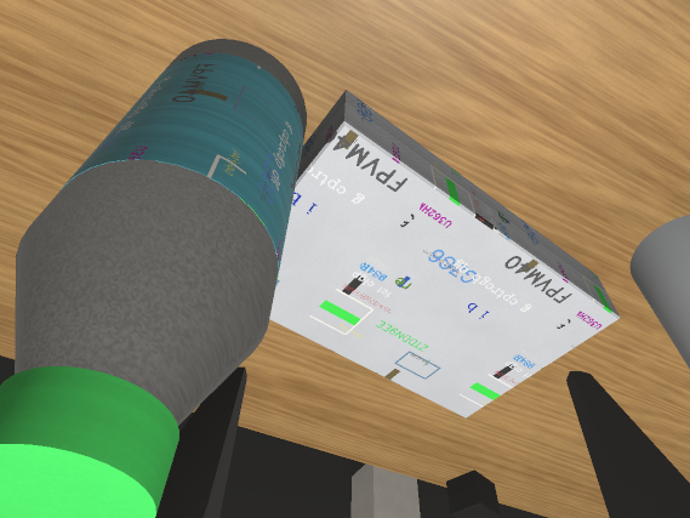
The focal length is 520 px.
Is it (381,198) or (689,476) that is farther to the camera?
(689,476)

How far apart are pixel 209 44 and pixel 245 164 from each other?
0.070 m

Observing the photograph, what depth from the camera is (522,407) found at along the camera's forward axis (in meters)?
0.295

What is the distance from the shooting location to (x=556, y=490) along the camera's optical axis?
35.3 centimetres

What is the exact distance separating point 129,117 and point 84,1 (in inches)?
2.58

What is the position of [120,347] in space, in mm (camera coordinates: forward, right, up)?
(85, -36, -14)

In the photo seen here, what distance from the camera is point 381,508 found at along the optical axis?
1.586 metres

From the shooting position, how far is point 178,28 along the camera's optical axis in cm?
17.0

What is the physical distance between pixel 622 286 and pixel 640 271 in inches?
0.83

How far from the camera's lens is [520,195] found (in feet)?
0.679

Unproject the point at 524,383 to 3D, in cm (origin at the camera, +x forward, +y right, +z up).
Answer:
(28.2, 9.8, -6.8)

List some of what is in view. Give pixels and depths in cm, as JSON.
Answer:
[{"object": "bottle", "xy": [140, 297], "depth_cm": 8.9}, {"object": "cube", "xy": [473, 499], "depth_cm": 32.5}, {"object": "box", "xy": [423, 268], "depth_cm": 19.6}]

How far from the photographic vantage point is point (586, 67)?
0.174 metres

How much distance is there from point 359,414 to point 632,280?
0.531 ft

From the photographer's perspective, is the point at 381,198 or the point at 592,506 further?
the point at 592,506

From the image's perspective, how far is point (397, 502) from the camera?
5.339 ft

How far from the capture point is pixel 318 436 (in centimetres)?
31.8

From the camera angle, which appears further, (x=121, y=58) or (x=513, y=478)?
(x=513, y=478)
